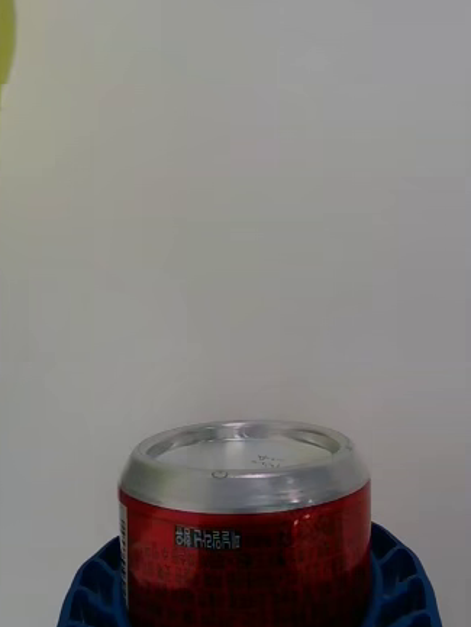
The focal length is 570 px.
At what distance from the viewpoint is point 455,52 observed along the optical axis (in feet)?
0.675

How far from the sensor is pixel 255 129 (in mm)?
232

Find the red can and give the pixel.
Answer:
[247, 558]

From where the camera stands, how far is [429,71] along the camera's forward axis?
8.21 inches

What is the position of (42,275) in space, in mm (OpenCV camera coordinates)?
(-86, -16, 259)

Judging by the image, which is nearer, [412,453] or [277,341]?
[412,453]

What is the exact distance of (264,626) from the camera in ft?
0.321

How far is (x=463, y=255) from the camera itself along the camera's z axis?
7.52 inches

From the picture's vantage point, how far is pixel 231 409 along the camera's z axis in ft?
0.698

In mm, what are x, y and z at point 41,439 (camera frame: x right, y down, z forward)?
(-83, 54, 242)

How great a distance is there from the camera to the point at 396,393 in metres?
0.191

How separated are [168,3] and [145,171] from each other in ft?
0.252

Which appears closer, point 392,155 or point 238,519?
point 238,519

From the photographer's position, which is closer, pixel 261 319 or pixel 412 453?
pixel 412 453

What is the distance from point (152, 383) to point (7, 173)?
0.129 m

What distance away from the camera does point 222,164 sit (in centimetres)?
23.5

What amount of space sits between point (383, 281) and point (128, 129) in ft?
0.435

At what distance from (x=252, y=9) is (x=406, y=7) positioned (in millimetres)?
63
